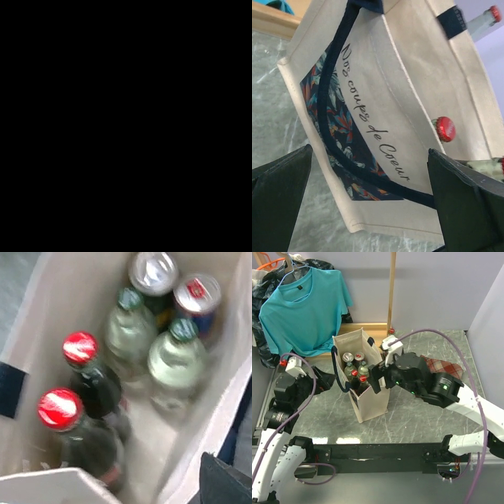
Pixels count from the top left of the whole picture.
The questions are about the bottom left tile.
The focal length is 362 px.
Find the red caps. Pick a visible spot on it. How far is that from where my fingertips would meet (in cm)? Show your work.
Where the fingertips would meet: pixel (93, 463), depth ≈ 14.9 cm
Red caps: pixel (60, 408), depth ≈ 21.8 cm
Forward = object depth - fingertip depth = 21.8 - 14.9 = 6.9 cm
Right of the fingertips ≈ -2.2 cm
Down from the fingertips ≈ -2.5 cm
Total distance = √(forward² + right² + down²) = √(6.9² + (-2.2)² + (-2.5)²) = 7.7 cm
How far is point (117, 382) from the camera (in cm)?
35.4
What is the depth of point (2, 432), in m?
0.26
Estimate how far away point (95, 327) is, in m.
0.44
